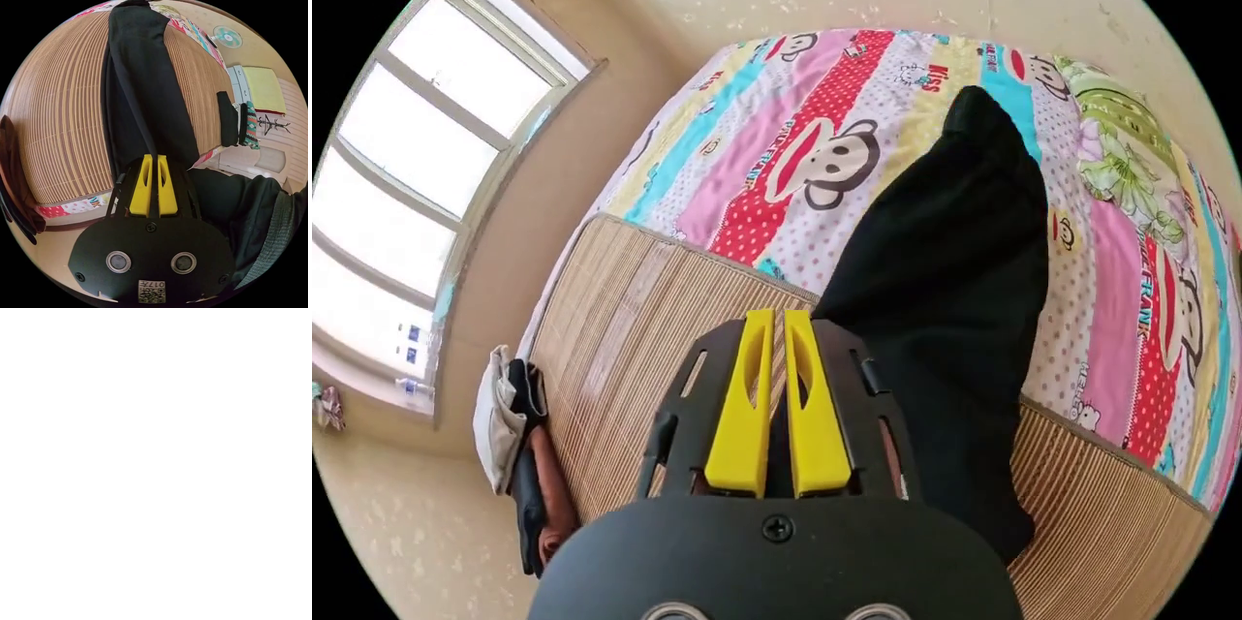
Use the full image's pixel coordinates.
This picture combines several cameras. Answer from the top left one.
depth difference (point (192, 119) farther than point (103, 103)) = 15.4 centimetres
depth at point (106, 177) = 17.9 centimetres
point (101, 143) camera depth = 16.2 centimetres
